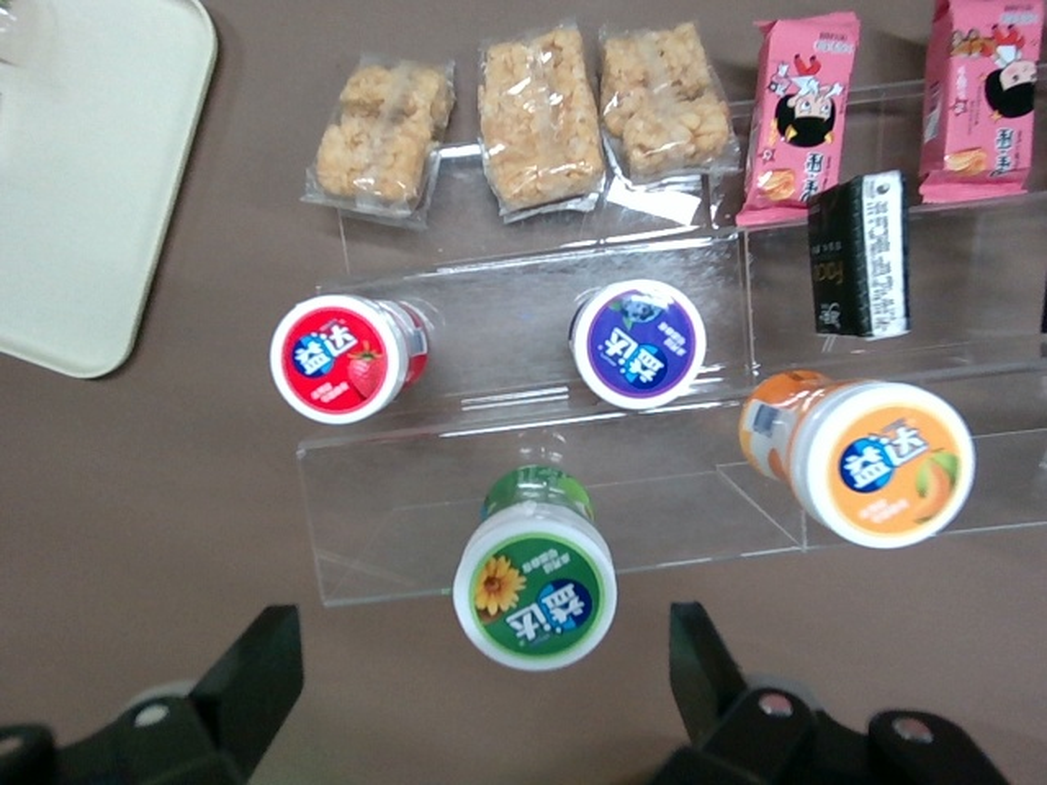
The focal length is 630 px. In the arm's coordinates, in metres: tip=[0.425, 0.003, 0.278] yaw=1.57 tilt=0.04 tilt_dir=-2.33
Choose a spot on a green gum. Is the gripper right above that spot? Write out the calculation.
Green gum: pixel (537, 586)
Spot straight below the gripper: (506, 539)
Error right in the image ≈ 0.010 m
Error up in the image ≈ -0.016 m
Image right, in the arm's axes = (cos(yaw), sin(yaw)) = (cos(1.57), sin(1.57)) = (0.001, 1.000)
Image up, in the arm's axes = (-sin(yaw), cos(yaw)) = (-1.000, 0.001)
Move = error right * image right + error up * image up = 0.010 * (0.001, 1.000) + (-0.016) * (-1.000, 0.001) = (0.016, 0.010) m
Goal = tip + move = (0.425, 0.003) + (0.016, 0.010) = (0.441, 0.013) m
Length of the move = sqrt(0.016^2 + 0.010^2) = 0.019 m
Lined up (within 0.02 m)? 0.019 < 0.02, so yes
